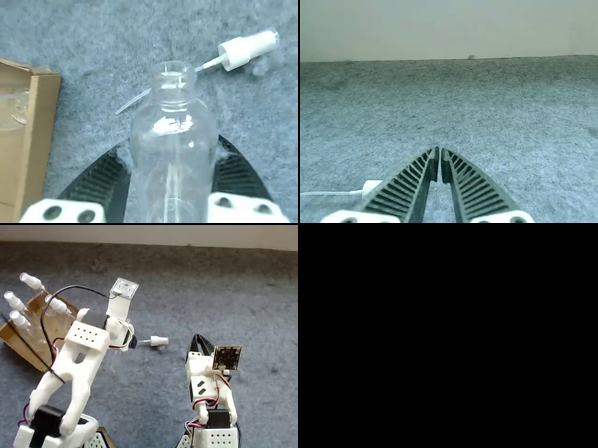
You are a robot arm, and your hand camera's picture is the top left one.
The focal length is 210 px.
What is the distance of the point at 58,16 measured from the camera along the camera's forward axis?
0.19 metres

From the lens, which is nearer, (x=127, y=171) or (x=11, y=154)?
(x=127, y=171)

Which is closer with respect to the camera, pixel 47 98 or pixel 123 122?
pixel 47 98

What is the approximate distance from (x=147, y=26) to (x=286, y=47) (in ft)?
0.39

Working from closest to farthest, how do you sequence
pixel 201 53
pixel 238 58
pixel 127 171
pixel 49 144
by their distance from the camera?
pixel 127 171, pixel 238 58, pixel 201 53, pixel 49 144

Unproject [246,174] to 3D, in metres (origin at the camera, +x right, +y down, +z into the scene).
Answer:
(0.042, 0.027, 0.092)

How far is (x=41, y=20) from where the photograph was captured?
188mm

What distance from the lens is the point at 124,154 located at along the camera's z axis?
115mm

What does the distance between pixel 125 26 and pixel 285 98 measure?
0.505 feet

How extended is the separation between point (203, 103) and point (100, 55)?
0.337 ft

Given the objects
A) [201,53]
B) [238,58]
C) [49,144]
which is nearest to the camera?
[238,58]

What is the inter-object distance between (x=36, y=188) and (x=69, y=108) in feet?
0.26

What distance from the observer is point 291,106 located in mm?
186

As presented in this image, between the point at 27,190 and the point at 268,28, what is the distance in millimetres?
244

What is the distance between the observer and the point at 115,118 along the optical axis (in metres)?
0.20

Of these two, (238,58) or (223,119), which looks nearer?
(238,58)

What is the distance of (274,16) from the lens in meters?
0.17

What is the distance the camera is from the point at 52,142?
0.686 feet

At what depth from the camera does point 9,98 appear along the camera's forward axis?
202mm

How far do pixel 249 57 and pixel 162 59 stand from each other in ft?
0.23

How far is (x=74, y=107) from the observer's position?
0.20 meters

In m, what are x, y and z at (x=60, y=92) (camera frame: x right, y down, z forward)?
(-0.084, -0.017, 0.200)

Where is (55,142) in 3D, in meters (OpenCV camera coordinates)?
(-0.092, 0.031, 0.209)
